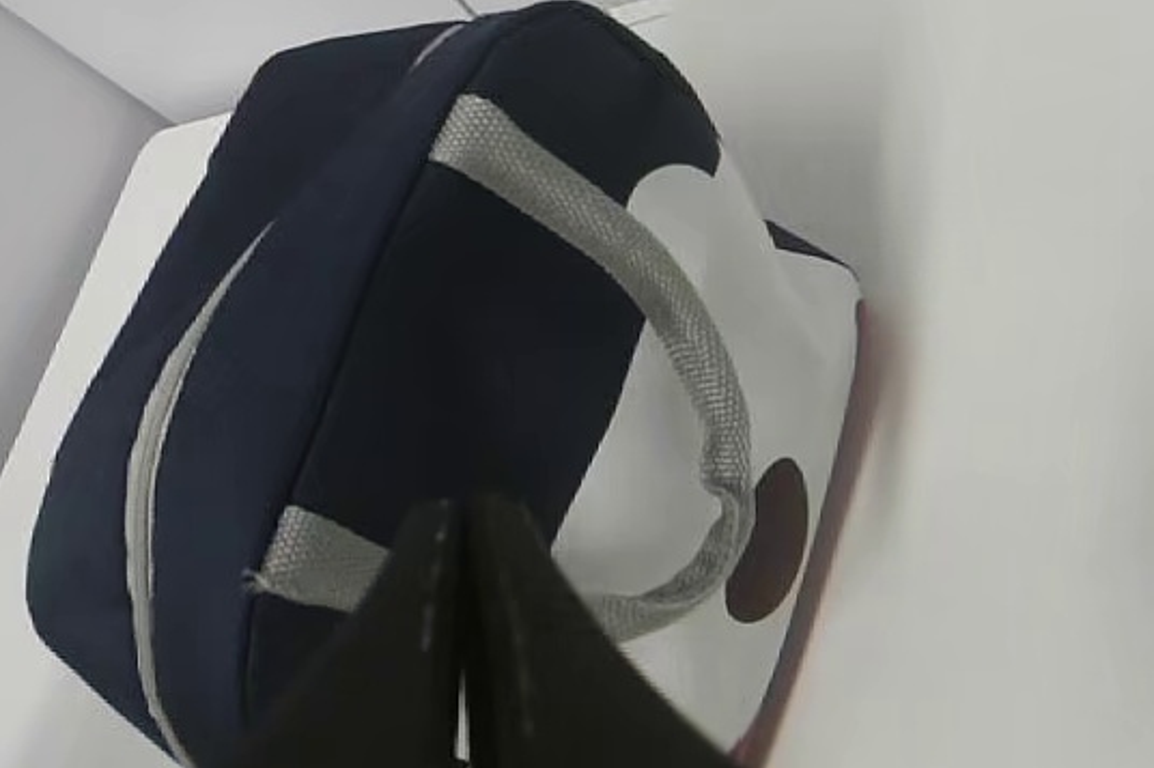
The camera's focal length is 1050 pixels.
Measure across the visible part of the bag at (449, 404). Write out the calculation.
True span ≈ 23.3 cm
Edge pixels: (132, 314), (819, 510)
Apparent span = sqrt((819 - 132)^2 + (510 - 314)^2) = 714 px
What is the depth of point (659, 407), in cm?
30.3
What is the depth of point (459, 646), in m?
0.097
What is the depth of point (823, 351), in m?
0.357
